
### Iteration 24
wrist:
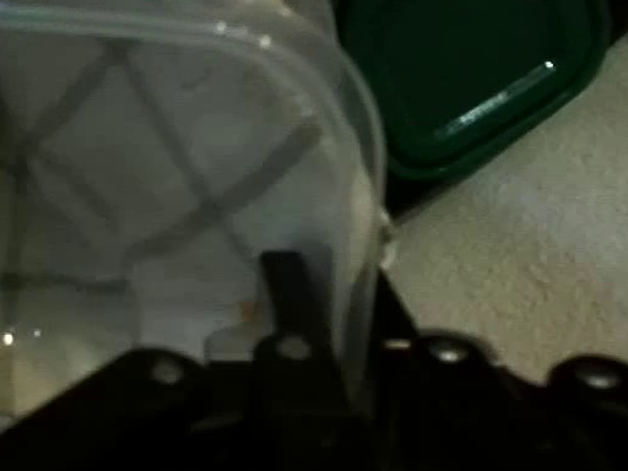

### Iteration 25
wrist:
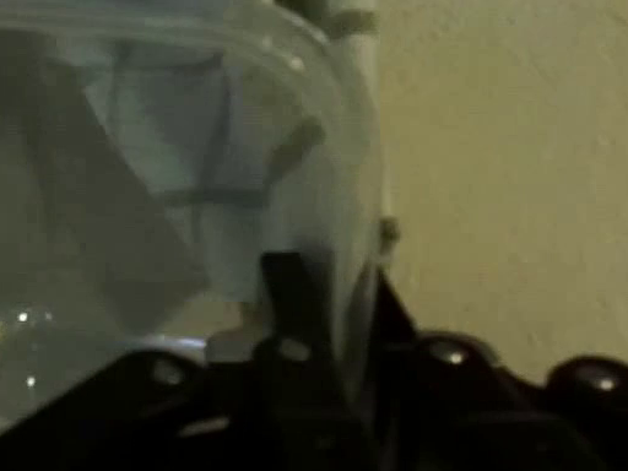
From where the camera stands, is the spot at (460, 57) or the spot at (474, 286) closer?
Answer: spot at (474, 286)
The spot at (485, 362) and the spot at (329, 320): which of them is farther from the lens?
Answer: spot at (329, 320)
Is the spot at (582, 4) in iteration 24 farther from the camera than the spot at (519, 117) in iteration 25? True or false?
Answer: false
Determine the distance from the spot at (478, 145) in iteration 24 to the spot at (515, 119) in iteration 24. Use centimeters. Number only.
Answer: 1.5
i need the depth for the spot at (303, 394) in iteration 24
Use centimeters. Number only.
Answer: 11.7
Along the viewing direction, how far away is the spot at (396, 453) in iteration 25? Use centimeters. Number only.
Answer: 13.6
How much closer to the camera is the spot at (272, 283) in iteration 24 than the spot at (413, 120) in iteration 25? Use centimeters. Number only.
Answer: 21.9
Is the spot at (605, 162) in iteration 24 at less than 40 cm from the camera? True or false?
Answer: true
